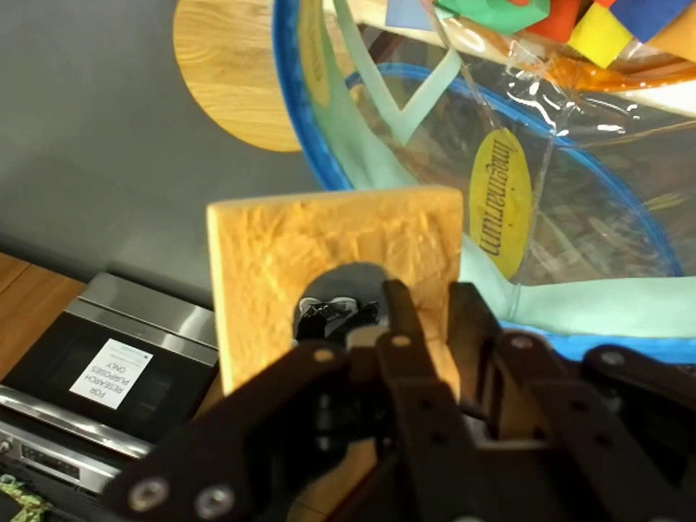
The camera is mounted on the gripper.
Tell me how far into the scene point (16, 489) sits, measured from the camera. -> 2.21 metres.
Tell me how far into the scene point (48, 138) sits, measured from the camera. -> 2.09 metres.
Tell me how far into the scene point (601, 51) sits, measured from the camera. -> 0.39 metres.
